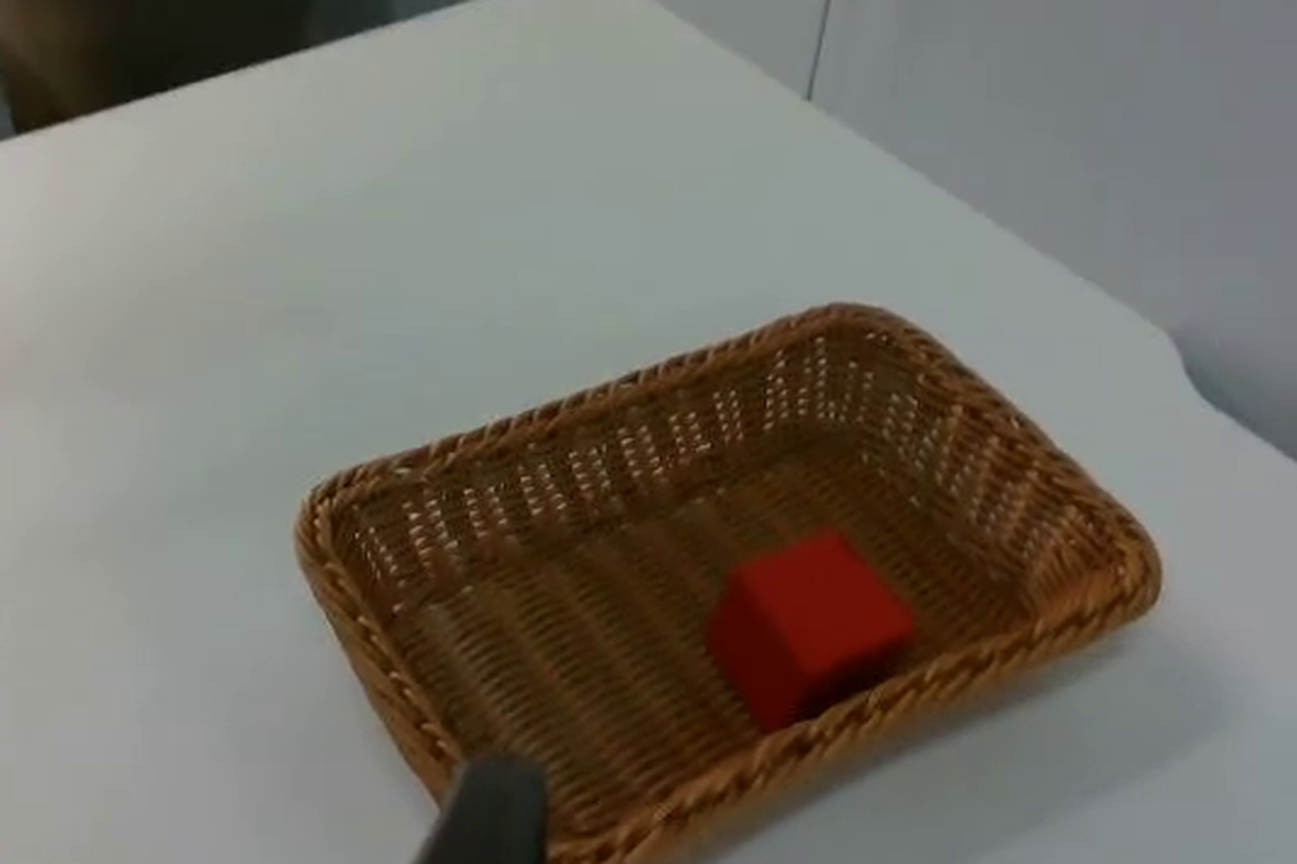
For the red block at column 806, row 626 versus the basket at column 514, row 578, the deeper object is the basket.
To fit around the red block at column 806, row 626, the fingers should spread 68 mm.
